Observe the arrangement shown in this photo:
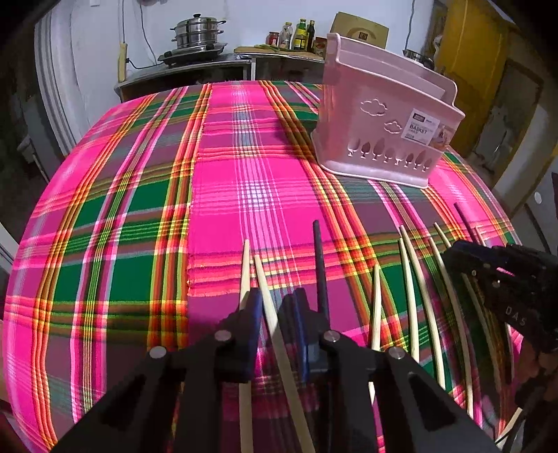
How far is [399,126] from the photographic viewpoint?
155mm

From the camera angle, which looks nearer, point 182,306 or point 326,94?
point 182,306

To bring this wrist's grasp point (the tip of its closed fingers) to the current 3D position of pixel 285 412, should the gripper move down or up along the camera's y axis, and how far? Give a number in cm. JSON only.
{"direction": "down", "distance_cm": 5.9}

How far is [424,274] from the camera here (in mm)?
143

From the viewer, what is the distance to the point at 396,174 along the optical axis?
0.661 feet

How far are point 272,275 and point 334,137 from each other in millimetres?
138

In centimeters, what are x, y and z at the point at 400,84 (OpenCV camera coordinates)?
(10.2, -12.7, 11.8)

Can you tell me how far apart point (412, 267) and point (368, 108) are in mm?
138

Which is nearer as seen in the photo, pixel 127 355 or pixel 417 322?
pixel 127 355

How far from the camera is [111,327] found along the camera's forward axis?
0.334 ft

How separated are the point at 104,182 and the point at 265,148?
0.19 metres

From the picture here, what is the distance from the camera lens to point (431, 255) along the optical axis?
155 millimetres

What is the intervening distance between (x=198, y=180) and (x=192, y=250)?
0.07 meters

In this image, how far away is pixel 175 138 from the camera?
0.23 metres

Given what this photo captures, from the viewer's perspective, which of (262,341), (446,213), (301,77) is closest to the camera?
(262,341)

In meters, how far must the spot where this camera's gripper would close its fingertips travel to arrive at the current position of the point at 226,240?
0.05

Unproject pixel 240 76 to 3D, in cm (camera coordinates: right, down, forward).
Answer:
(-17.7, -82.0, 84.2)

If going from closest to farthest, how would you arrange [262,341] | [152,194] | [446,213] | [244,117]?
[262,341] → [152,194] → [446,213] → [244,117]

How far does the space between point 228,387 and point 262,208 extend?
0.13 metres

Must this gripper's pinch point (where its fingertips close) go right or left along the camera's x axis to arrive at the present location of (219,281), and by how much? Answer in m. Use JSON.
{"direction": "left", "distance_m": 0.035}

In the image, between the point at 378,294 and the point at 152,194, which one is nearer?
the point at 378,294

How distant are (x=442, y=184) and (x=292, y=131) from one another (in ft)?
0.72

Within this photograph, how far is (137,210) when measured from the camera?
0.16 meters

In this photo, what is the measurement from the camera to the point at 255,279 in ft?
0.44

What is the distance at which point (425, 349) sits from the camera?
0.11m

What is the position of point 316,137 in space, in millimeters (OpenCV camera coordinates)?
(47, -119, 229)

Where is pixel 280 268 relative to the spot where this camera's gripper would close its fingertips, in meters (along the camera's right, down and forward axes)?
(0.003, -0.016, 0.009)
